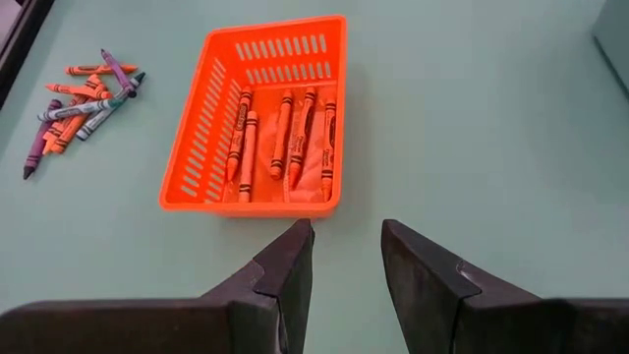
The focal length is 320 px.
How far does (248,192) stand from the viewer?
0.824 ft

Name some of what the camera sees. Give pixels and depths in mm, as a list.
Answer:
- orange tray (197,147): 235 mm

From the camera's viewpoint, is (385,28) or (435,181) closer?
(435,181)

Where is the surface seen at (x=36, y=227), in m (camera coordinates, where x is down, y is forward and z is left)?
(0.043, 0.283, 0.253)

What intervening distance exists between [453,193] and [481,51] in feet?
0.47

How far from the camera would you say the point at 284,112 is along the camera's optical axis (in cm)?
27.4

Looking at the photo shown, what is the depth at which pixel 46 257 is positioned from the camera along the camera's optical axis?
268 millimetres

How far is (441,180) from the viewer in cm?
23.4

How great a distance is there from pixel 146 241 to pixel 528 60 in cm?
35.2

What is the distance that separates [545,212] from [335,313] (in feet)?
0.51

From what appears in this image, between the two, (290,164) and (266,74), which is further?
(266,74)

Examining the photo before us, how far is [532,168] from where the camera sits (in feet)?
0.74

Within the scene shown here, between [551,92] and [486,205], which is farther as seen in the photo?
[551,92]

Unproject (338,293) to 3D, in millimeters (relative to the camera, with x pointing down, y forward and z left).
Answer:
(76, 213, -14)

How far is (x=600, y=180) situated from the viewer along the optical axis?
213 millimetres

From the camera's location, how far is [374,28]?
31.6 cm

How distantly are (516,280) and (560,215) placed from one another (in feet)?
0.18

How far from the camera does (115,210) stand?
276mm
